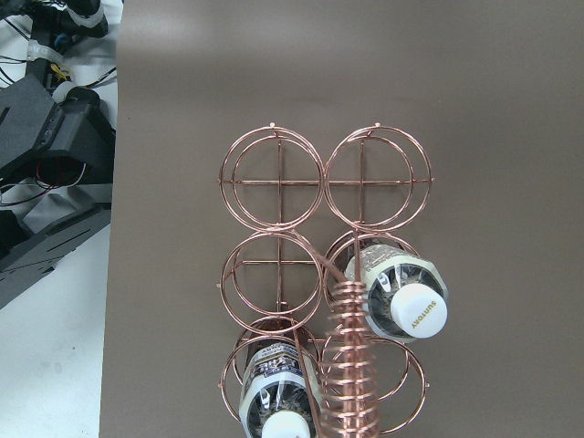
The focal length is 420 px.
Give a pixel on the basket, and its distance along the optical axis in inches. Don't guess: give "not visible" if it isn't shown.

x=274, y=180, 18.3 inches

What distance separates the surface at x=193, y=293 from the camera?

About 18.6 inches

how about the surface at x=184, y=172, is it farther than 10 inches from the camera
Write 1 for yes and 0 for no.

1

